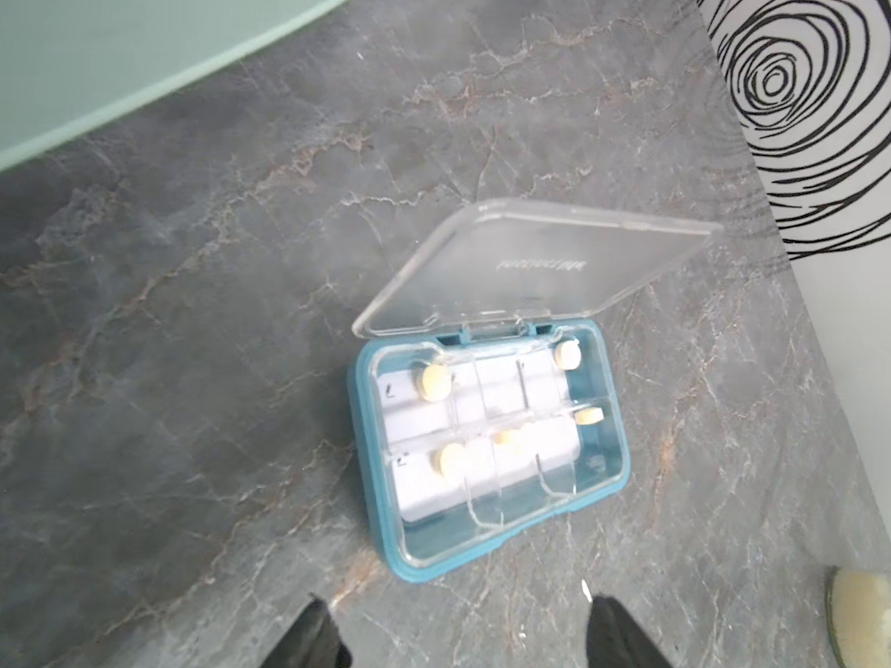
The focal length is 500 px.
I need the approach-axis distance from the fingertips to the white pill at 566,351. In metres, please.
About 0.108 m, forward only.
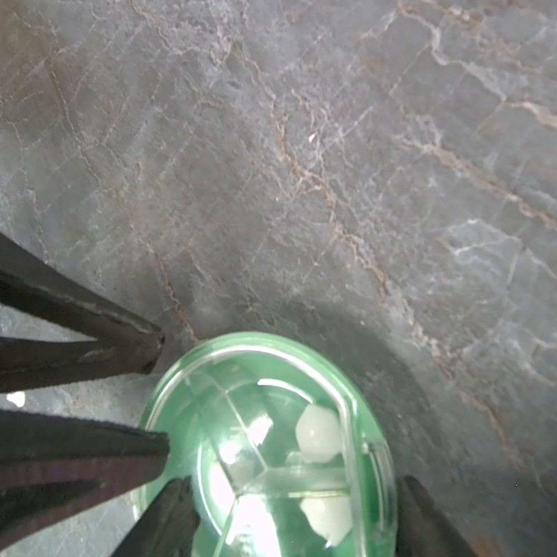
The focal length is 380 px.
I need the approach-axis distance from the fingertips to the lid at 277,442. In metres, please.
About 0.014 m, forward only.
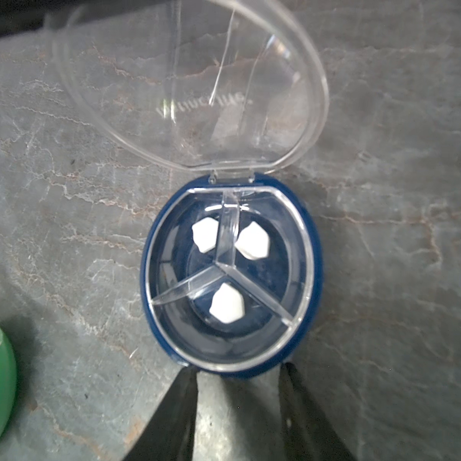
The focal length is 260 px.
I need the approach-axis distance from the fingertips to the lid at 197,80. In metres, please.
About 0.099 m, forward only.
